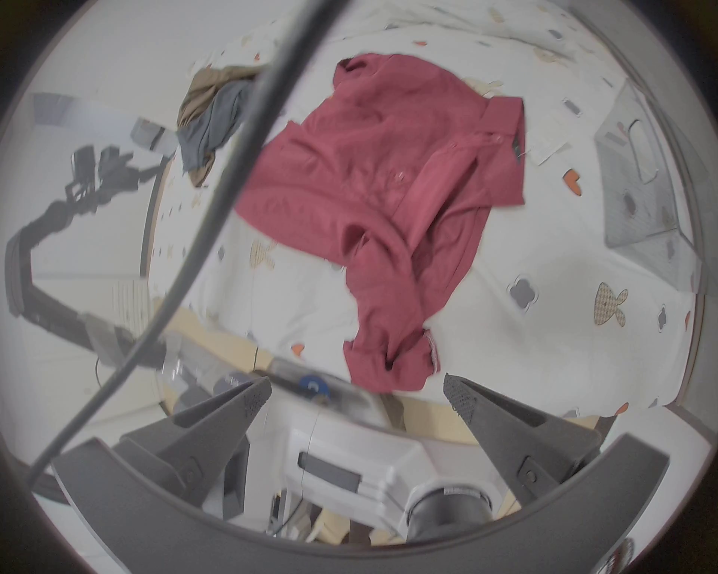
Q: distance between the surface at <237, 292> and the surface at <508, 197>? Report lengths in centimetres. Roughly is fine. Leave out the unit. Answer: 52
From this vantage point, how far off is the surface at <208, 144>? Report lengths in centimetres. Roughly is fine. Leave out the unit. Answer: 41
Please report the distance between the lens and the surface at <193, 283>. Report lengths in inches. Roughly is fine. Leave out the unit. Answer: 19
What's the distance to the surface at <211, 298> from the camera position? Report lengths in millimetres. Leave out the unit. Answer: 440
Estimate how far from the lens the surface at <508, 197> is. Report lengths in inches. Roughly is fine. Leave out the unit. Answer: 7
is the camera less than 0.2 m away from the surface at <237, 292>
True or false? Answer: False
